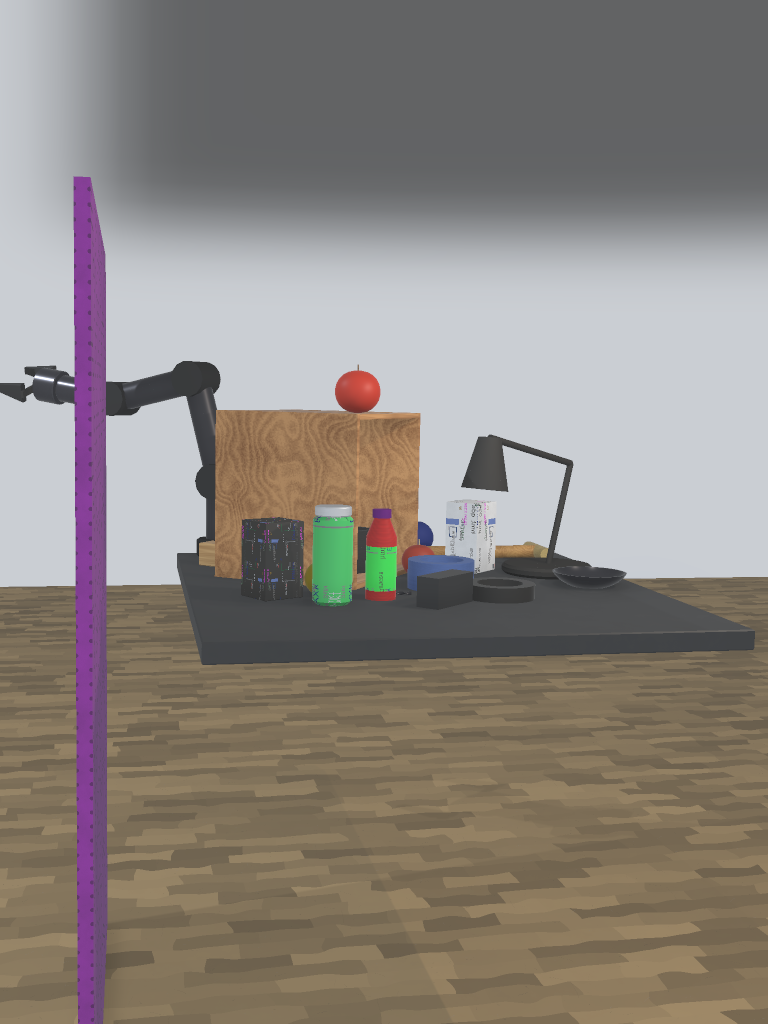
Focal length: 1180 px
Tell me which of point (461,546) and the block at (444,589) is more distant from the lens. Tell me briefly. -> Point (461,546), I'd say.
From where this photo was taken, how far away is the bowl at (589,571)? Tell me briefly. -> Looks like 2.10 m.
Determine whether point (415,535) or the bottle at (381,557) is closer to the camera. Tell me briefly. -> The bottle at (381,557) sits closer.
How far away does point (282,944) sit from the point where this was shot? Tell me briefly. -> The camera is 2.34 m from point (282,944).
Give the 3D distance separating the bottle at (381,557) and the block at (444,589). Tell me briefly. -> Around 0.12 m.
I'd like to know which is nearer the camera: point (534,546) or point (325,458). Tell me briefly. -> Point (325,458) is nearer the lens.
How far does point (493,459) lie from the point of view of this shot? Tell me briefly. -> Close to 2.02 m.
